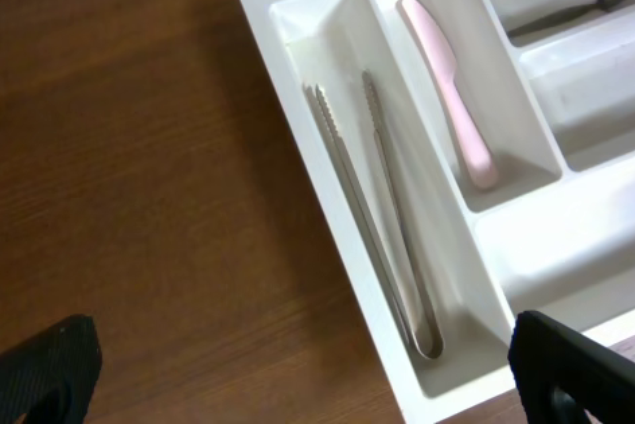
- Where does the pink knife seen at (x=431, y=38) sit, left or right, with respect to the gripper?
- right
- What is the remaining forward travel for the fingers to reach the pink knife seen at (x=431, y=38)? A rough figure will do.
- 12 inches
